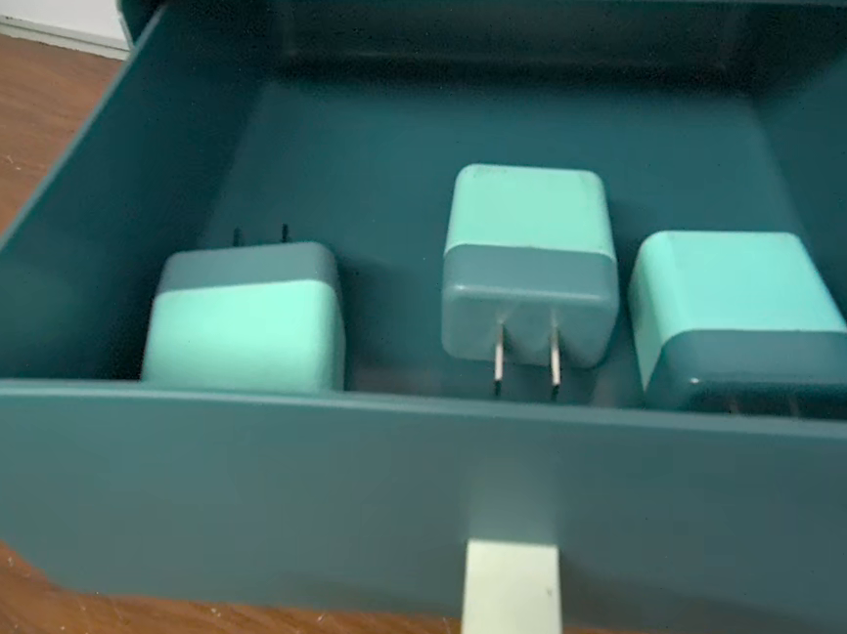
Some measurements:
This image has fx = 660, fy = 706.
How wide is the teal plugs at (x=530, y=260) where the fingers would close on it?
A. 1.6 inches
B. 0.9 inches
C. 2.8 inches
A
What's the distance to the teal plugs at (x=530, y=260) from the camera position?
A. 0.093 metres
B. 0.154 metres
B
